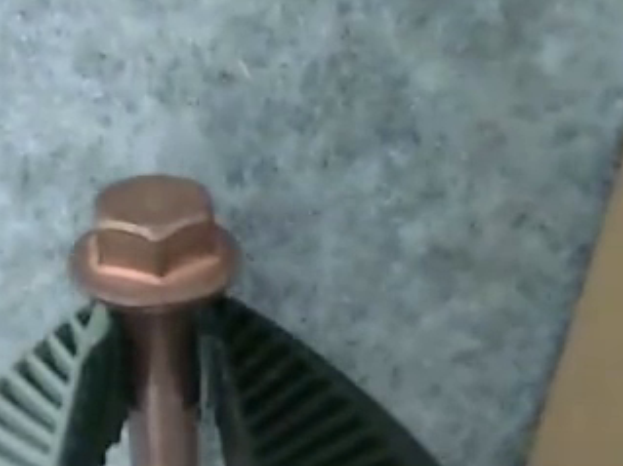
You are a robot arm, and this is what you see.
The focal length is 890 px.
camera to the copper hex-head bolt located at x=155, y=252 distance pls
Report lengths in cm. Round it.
11 centimeters
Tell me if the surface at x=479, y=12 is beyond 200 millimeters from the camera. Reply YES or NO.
NO
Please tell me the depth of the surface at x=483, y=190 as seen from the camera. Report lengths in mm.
150 millimeters
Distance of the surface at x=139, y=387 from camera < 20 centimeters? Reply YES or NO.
YES
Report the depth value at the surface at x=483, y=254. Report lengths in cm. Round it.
15 centimeters
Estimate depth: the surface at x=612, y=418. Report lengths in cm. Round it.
13 centimeters
